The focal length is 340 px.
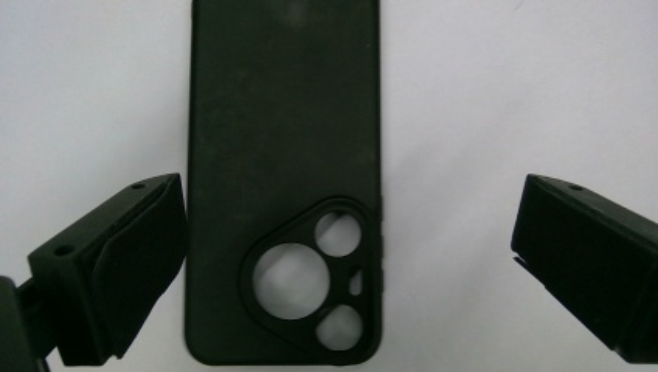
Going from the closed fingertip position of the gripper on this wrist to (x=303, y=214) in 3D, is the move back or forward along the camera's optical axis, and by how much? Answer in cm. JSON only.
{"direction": "forward", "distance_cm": 1.9}

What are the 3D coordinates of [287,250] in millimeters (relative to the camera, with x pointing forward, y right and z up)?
(139, -17, -26)

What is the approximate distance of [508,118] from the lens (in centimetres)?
14.7

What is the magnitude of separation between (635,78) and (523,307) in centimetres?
11.5

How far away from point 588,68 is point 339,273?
143mm

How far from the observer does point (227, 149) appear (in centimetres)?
13.2

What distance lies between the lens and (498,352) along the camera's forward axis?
0.459ft

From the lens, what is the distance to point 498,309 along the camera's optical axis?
14.1cm

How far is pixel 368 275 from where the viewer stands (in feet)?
0.434

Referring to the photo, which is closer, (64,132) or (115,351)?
(115,351)

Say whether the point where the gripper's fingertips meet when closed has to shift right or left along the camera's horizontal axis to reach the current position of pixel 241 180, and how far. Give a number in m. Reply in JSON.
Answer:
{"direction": "left", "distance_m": 0.044}

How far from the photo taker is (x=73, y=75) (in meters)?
0.141

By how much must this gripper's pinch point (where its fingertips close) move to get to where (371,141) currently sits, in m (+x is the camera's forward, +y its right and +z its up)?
(0.024, 0.007, 0.020)

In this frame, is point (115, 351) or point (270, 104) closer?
point (115, 351)

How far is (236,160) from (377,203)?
2.30 inches

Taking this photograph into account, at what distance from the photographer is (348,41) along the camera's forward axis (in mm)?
137

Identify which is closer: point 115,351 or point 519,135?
point 115,351

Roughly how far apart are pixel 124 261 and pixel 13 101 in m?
0.128

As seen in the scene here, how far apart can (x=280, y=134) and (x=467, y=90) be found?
84mm

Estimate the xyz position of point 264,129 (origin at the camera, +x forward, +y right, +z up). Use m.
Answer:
(0.133, -0.025, 0.022)

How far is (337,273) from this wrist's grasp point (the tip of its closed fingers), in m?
0.039

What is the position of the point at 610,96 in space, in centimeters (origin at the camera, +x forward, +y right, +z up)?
(14.9, 12.6, 4.0)

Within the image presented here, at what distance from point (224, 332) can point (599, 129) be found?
7.17 inches

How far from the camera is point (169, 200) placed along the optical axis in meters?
0.080

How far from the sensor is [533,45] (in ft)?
0.491
